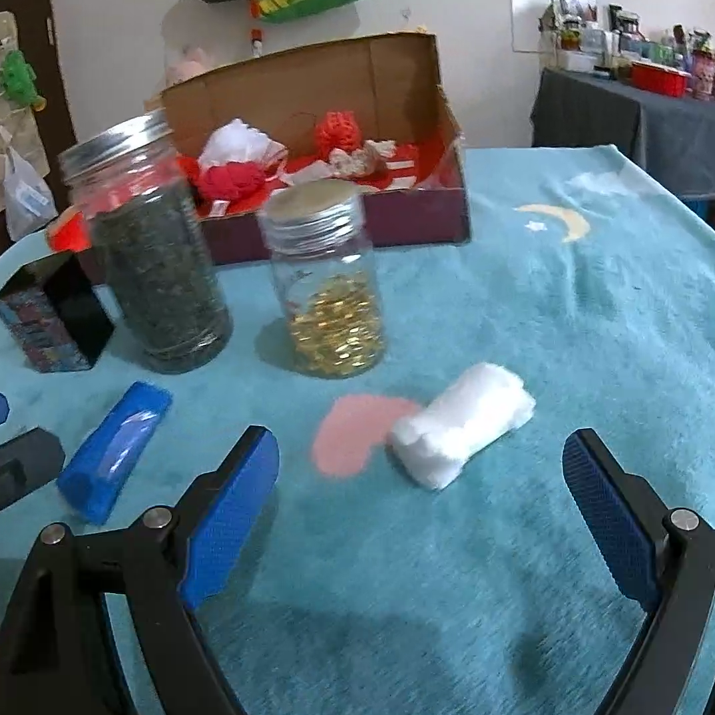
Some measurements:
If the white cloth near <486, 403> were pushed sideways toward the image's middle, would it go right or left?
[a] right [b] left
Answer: b
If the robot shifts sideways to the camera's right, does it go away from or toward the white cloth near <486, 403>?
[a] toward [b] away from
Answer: a
